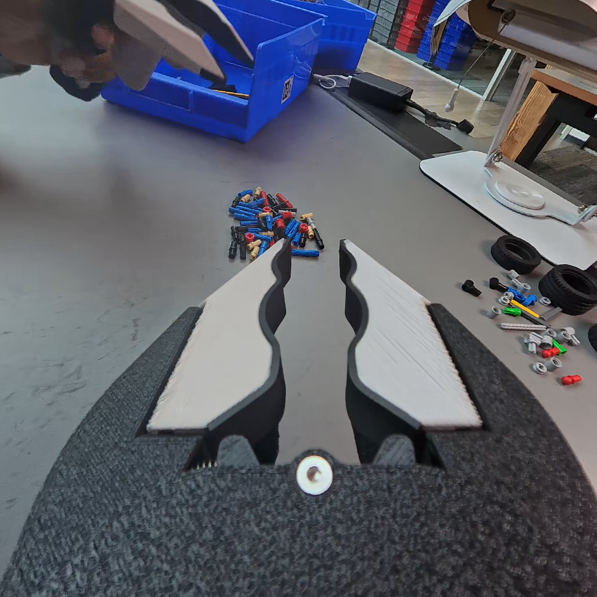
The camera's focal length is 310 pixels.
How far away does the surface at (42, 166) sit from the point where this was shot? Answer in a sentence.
The surface at (42, 166) sits about 0.281 m away.
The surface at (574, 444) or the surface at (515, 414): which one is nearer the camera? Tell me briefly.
Closer: the surface at (515, 414)
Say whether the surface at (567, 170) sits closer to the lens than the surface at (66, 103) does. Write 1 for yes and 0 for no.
0
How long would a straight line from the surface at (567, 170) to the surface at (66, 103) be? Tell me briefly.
Estimated: 3.227 m.
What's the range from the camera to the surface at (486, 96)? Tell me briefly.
About 3.206 m from the camera.
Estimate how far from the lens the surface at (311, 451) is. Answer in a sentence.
The surface at (311, 451) sits about 0.166 m away.
